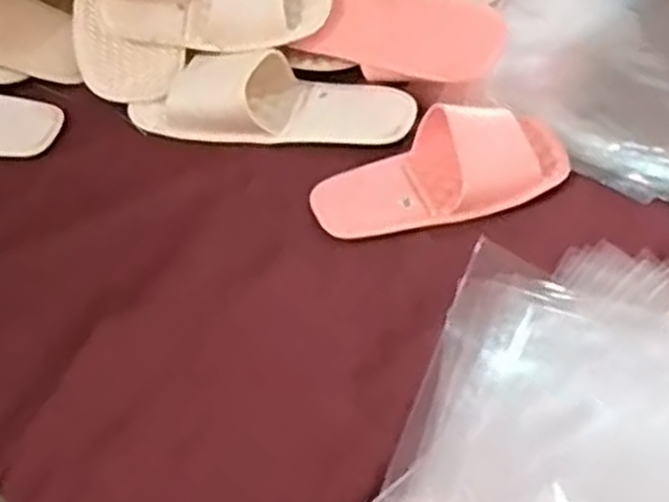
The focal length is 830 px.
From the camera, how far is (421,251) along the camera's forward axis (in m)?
0.71

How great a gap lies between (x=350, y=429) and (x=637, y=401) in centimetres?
20.7

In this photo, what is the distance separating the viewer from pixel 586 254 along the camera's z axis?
695 millimetres

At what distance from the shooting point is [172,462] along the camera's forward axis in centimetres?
57.9

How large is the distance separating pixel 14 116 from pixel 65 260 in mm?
210

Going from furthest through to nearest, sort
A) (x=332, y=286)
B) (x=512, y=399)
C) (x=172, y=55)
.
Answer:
(x=172, y=55)
(x=332, y=286)
(x=512, y=399)

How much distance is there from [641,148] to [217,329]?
0.43 metres

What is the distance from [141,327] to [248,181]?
7.68 inches

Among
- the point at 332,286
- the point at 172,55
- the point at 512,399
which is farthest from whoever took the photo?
the point at 172,55

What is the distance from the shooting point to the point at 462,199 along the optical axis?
2.410 ft

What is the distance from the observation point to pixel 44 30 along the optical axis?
0.88 meters

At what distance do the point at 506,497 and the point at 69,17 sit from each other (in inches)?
26.85

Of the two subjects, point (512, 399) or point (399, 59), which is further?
point (399, 59)

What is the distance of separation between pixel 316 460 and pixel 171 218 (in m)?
0.28

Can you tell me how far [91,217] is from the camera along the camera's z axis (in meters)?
0.74

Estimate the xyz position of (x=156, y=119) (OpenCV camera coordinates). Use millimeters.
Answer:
(-182, -131, 822)

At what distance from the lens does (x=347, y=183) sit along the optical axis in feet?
2.52

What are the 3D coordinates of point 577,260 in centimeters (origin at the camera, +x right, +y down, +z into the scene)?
(19.1, 0.8, 69.1)

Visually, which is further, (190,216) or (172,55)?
(172,55)

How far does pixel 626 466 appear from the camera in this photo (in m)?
0.58

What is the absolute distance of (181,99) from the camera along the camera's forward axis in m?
0.82

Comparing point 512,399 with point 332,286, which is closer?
point 512,399

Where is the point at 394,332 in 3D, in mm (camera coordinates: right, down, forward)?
(43, 63, 643)
